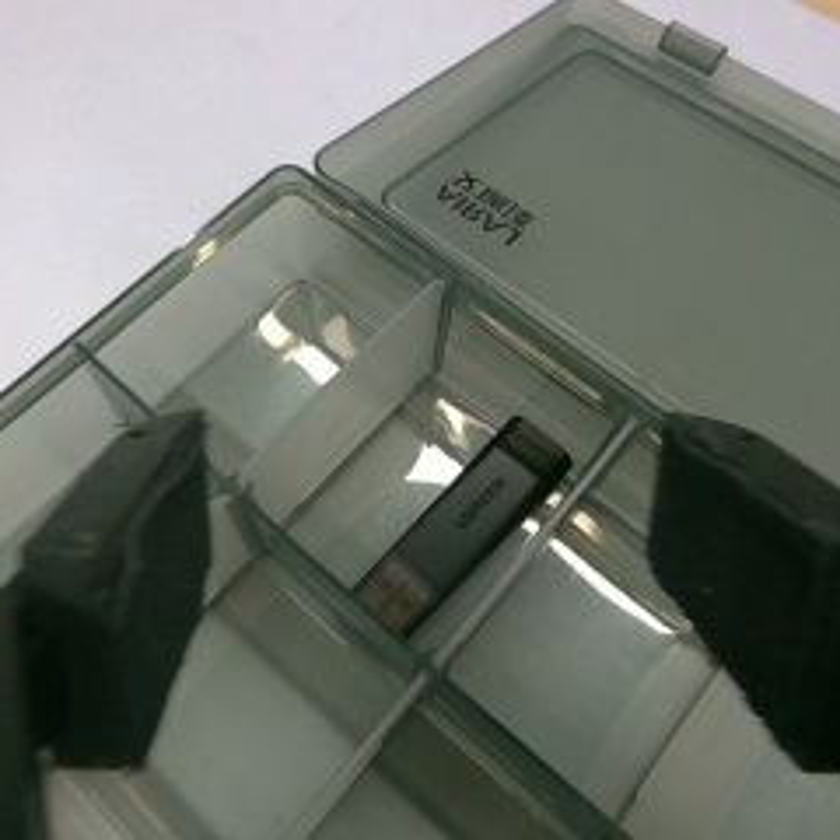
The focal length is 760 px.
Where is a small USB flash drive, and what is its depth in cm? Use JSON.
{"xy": [460, 523], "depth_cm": 17.3}
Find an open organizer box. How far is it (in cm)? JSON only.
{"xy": [281, 372], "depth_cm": 20.0}
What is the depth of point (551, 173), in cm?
21.7
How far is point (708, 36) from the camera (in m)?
0.253
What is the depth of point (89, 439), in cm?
17.9
